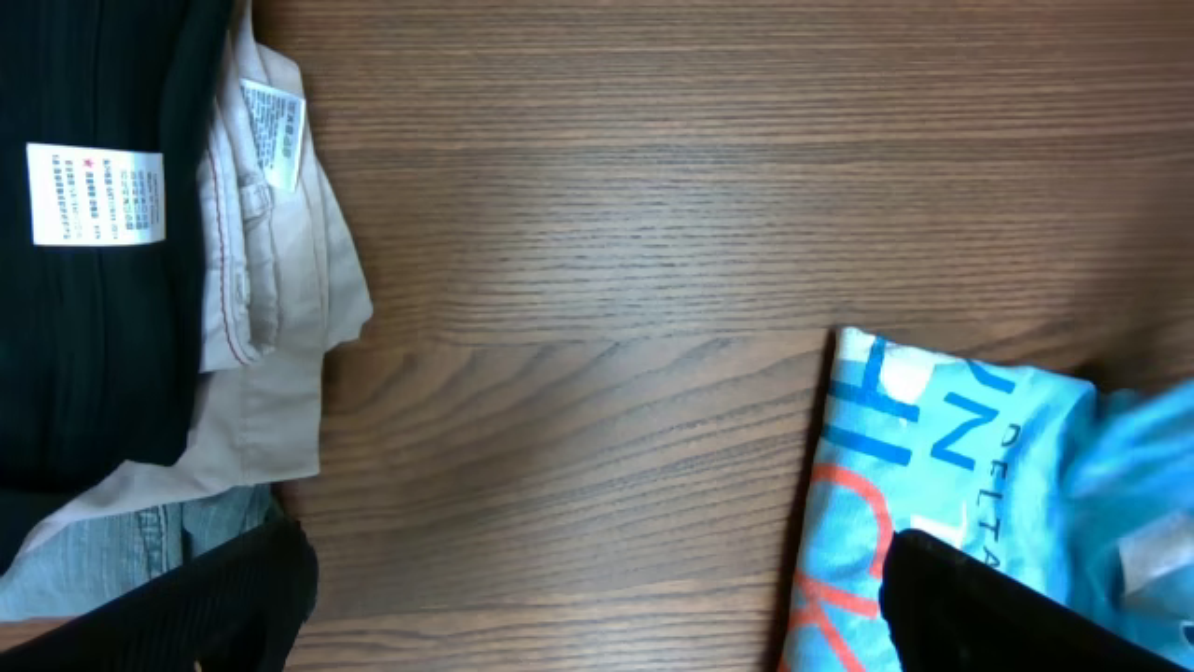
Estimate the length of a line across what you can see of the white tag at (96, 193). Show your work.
True size ≈ 2.5 cm
Endpoints: (96, 150), (96, 245)
Size in pixels = 245 - 150 = 95 px
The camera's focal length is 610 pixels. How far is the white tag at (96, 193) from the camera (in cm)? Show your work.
Depth = focal length · true size / size in pixels = 610 · 2.5 / 95 = 16.1 cm
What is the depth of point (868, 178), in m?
0.295
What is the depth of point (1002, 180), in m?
0.304
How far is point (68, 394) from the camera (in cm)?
17.5
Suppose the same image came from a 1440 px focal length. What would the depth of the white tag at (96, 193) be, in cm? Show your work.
Depth = focal length · true size / size in pixels = 1440 · 2.5 / 95 = 37.9 cm
